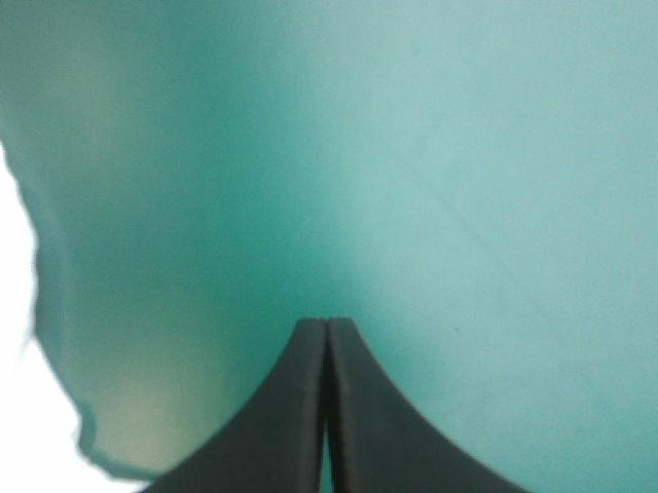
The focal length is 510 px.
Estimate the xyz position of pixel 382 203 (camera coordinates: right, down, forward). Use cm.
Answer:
(2.7, -0.8, 23.4)

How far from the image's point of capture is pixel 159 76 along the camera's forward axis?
0.241 meters

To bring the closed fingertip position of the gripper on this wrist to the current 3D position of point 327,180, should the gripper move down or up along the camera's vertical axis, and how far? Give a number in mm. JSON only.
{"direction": "up", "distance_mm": 51}

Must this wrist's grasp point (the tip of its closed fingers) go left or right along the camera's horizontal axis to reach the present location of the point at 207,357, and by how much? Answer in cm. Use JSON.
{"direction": "left", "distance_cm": 5.5}

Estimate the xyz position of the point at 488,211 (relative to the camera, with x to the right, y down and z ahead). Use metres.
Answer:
(0.075, -0.005, 0.232)

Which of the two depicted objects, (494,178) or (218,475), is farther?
(494,178)

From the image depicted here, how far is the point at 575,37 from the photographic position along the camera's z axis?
0.763 feet

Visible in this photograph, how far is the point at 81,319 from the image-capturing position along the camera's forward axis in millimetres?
234

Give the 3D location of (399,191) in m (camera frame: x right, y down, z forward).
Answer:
(0.034, -0.014, 0.234)

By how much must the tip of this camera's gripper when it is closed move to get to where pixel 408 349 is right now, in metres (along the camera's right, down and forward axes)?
(0.036, 0.027, 0.111)

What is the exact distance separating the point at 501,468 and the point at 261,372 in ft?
0.371

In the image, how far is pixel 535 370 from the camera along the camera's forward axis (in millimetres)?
225

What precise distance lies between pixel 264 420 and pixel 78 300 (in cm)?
19.0

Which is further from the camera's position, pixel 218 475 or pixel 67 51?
pixel 67 51

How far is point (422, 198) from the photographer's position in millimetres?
233

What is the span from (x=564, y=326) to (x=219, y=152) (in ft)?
0.572

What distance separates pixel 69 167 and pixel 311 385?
20.0 cm

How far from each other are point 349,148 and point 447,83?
2.12 inches

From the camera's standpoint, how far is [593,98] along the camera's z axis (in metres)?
0.232

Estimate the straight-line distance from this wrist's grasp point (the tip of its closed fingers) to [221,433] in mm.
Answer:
50

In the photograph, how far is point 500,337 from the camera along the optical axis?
227 mm

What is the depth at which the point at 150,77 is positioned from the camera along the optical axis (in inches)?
9.49

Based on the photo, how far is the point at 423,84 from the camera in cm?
23.4

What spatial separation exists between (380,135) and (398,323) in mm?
87
